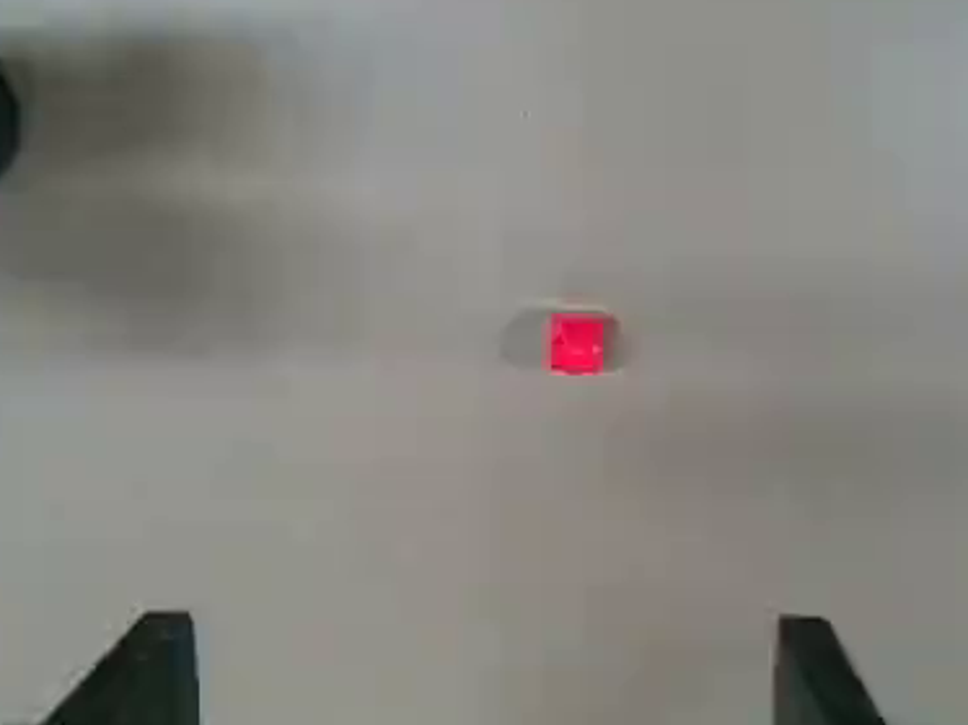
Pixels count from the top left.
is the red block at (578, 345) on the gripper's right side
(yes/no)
Yes.
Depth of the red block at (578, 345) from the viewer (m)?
0.588m.
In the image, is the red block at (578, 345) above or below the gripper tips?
Above.
